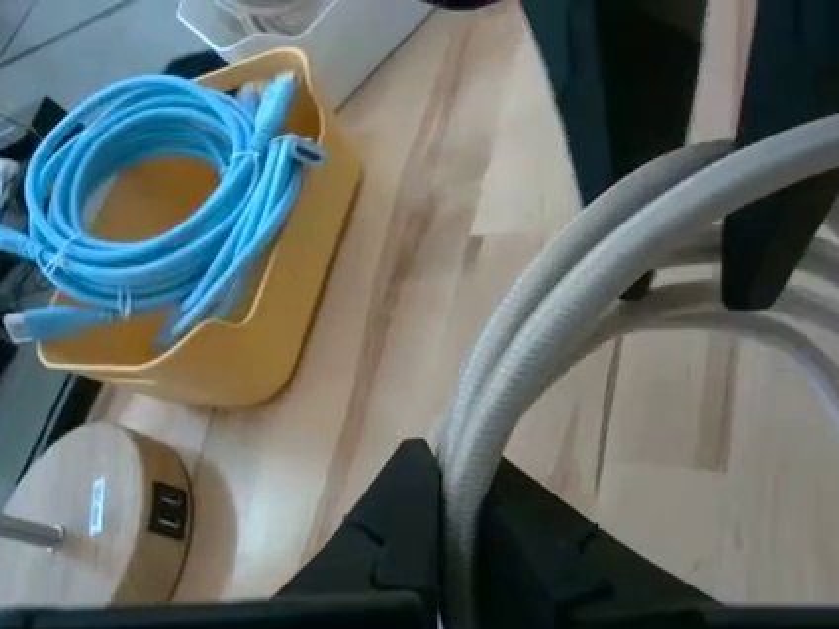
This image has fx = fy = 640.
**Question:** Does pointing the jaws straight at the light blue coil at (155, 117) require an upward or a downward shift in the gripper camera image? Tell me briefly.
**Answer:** In the picture, up.

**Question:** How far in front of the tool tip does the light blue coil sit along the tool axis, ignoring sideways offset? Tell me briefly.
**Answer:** About 30.9 cm along the axis.

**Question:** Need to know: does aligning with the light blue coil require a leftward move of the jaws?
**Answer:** yes

